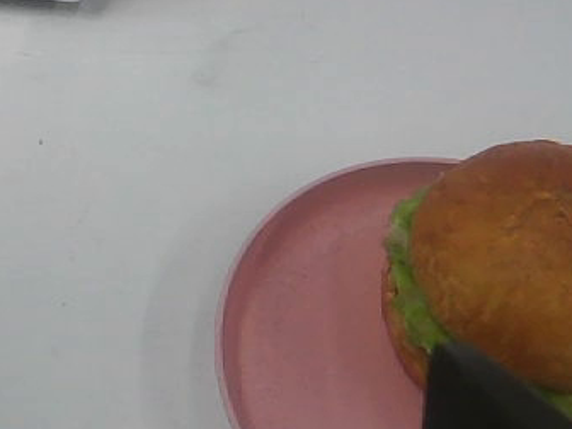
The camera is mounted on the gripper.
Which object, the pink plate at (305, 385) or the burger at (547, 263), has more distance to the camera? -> The pink plate is farther.
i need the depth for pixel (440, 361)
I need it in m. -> Somewhere near 0.120 metres.
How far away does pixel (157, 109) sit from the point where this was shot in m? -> About 0.472 metres from the camera.
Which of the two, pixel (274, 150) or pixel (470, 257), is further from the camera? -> Pixel (274, 150) is further away.
